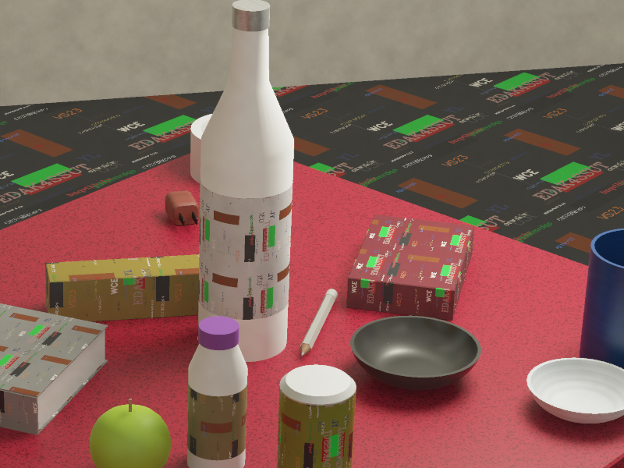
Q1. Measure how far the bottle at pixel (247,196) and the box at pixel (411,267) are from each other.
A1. 0.23 m

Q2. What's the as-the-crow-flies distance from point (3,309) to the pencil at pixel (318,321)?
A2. 0.27 m

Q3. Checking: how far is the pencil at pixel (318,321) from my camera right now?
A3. 1.76 m

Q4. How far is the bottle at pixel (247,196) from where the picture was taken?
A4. 1.65 m

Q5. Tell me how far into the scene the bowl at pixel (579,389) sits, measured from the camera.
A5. 1.68 m

